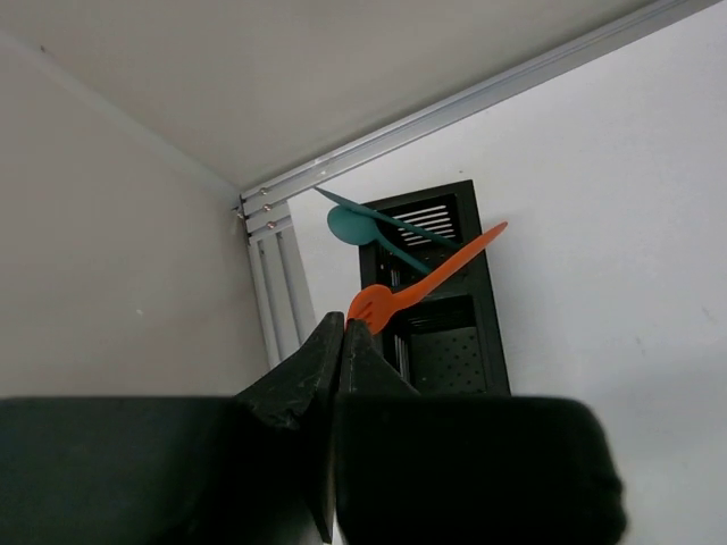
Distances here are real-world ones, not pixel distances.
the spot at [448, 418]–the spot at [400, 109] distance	62 cm
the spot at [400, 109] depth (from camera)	60 cm
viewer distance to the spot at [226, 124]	55 cm
